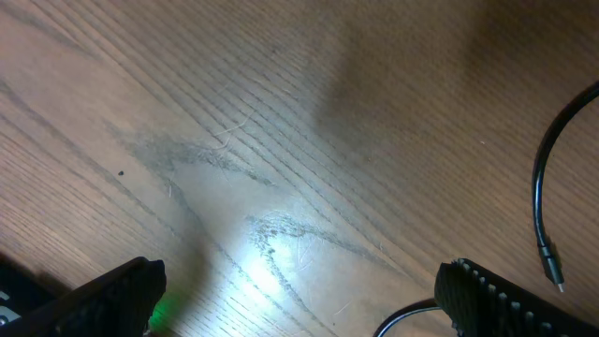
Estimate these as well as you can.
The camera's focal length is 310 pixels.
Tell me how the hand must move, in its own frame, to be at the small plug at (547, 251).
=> Right 15.5cm; down 5.7cm; forward 7.6cm
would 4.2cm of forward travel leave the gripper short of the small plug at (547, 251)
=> Yep
